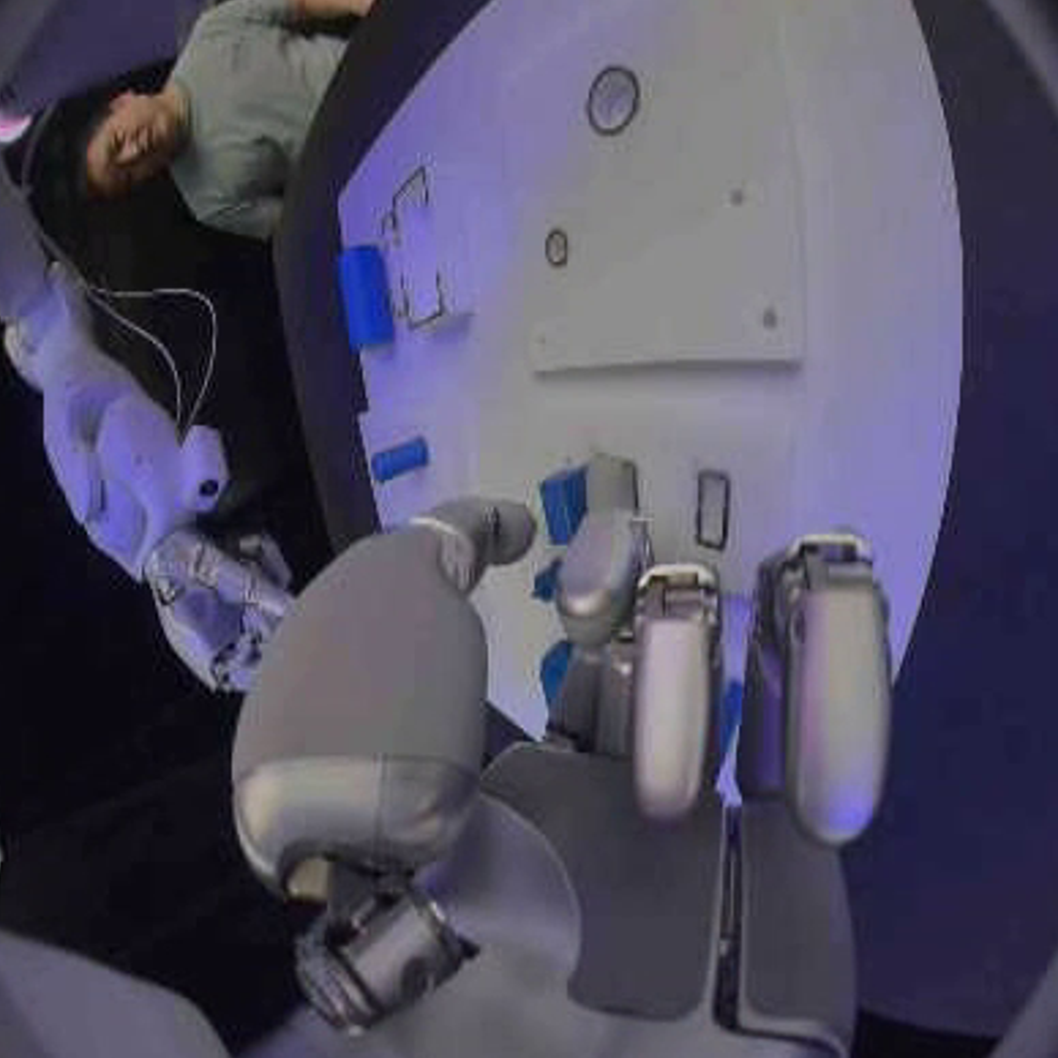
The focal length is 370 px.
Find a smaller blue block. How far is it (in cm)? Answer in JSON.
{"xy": [361, 274], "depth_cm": 21.9}
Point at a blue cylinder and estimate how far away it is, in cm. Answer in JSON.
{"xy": [413, 454], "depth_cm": 22.8}
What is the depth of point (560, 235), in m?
0.129
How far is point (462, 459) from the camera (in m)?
0.224
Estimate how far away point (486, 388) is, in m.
0.192
